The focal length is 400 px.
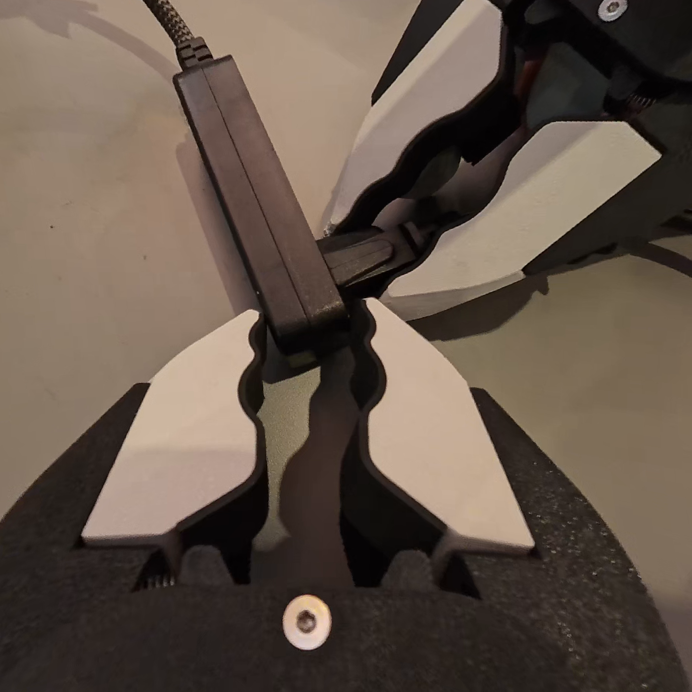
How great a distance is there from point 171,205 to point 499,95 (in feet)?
0.423

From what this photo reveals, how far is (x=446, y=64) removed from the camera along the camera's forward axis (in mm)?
124

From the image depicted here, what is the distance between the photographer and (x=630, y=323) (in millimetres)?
183

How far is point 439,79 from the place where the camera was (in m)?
0.125

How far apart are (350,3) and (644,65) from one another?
17.4 centimetres

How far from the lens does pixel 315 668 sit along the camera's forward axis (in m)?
0.046

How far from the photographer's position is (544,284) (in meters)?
0.182

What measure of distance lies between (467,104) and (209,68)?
0.093 metres

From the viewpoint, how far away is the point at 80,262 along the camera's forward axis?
0.500 feet

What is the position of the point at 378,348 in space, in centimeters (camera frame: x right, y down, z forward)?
(0.8, 0.0, 10.6)

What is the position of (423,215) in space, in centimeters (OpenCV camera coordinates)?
(3.3, -5.9, 18.4)

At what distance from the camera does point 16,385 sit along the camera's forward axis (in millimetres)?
136

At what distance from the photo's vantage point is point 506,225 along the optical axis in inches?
4.81

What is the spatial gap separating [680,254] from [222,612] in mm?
235

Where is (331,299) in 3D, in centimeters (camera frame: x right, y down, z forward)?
(-0.5, -1.4, 12.3)

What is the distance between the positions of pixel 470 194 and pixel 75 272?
17.5 cm

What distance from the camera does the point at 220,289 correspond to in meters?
0.159
